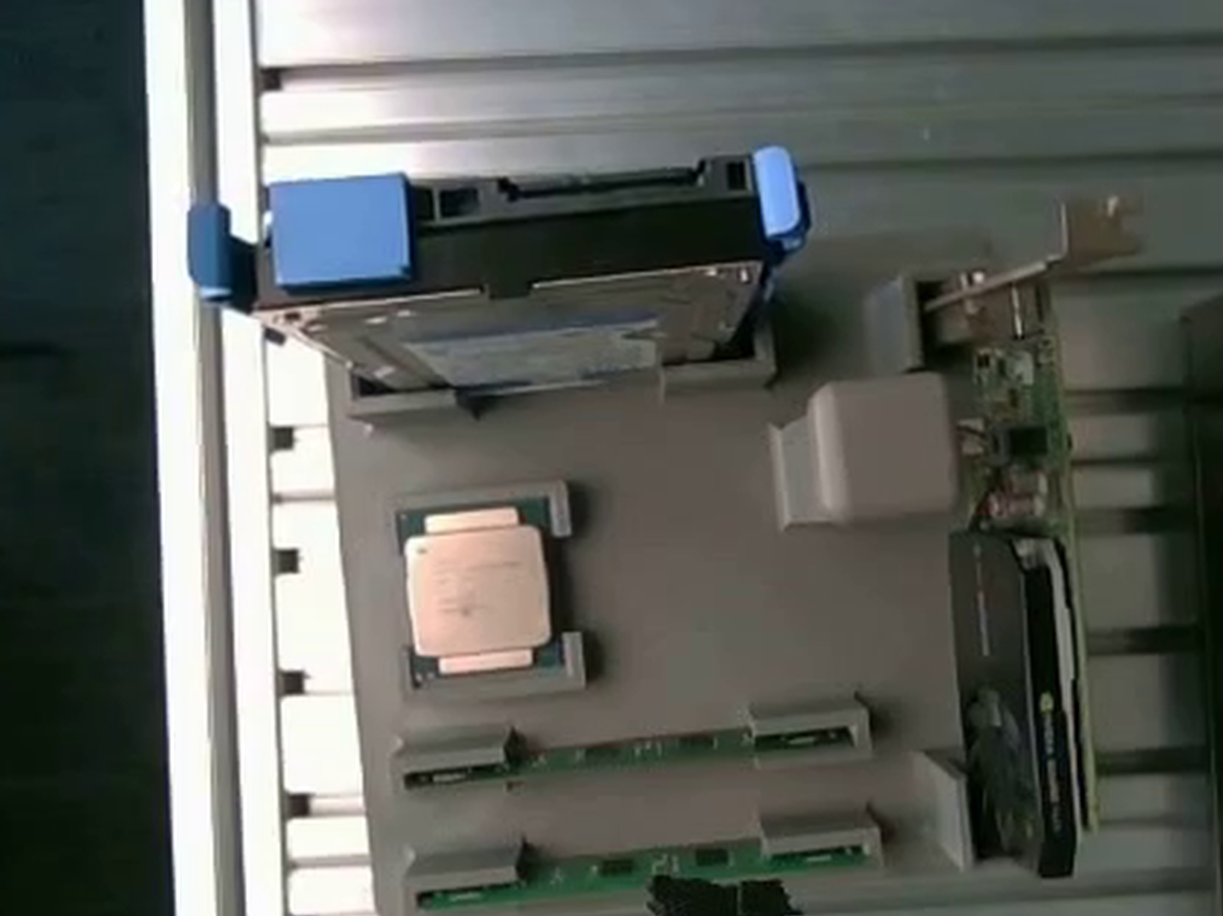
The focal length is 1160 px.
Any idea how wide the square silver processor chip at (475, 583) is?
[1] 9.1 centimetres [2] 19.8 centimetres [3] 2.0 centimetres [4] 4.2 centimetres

4

